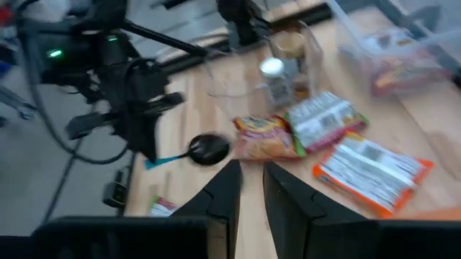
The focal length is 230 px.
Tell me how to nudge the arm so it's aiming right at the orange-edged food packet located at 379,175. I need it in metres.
Right by 0.227 m, down by 0.141 m.
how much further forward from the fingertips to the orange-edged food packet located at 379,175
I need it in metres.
Around 0.227 m.
